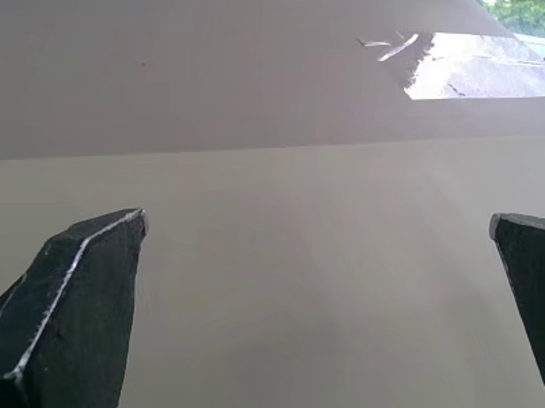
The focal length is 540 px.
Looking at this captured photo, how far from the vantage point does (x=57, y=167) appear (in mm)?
142

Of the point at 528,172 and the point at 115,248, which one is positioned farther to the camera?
the point at 528,172

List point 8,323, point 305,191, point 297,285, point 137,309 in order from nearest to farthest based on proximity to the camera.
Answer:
point 8,323 < point 137,309 < point 297,285 < point 305,191

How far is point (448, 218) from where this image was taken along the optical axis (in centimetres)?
17.3

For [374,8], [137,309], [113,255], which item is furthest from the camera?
[374,8]

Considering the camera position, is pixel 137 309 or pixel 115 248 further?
pixel 137 309

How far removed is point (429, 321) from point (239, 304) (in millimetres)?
48

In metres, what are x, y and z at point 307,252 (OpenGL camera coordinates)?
(0.009, -0.013, -0.144)

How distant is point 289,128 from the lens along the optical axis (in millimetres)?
188

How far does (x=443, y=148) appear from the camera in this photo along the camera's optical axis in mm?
207

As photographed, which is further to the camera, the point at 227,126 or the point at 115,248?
the point at 227,126

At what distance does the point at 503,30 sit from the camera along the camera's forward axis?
341mm

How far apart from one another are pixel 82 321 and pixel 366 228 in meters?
0.101

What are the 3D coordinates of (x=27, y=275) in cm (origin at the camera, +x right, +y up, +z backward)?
(-3.2, -0.9, -7.1)

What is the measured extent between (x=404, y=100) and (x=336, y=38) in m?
0.052

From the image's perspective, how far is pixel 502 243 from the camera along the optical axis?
0.100 m

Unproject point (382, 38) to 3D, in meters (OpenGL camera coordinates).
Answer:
(0.058, 0.087, -0.274)

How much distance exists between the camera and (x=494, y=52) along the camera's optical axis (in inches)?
12.10

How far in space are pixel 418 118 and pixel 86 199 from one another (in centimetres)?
14.2

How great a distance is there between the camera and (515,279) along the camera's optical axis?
0.311 feet

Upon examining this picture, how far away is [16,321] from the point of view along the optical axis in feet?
0.210

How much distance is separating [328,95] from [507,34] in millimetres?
190
